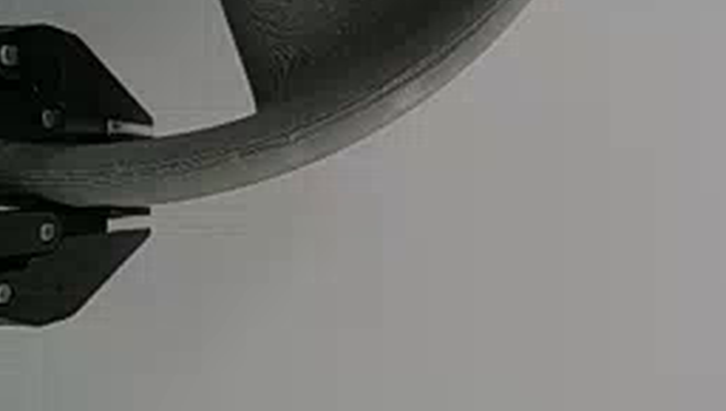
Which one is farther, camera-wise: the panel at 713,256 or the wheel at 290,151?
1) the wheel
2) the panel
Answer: 2) the panel
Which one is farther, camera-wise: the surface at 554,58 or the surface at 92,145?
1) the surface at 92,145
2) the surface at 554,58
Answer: 2) the surface at 554,58
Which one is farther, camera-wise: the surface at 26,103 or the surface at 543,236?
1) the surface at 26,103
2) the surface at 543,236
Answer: 2) the surface at 543,236
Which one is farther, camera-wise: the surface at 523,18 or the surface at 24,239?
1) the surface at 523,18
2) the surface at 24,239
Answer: 1) the surface at 523,18
